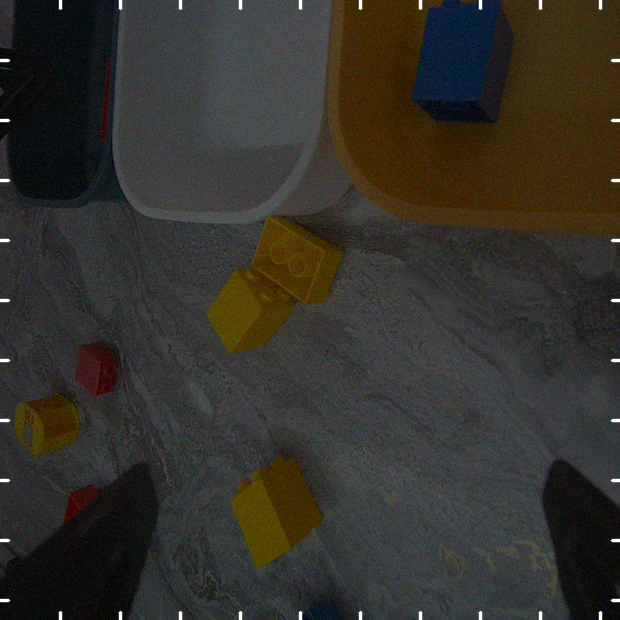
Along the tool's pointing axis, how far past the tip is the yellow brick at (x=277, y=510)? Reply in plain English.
79 millimetres ahead.

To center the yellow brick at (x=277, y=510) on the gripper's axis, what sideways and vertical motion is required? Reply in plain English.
About 37 millimetres left and 132 millimetres down.

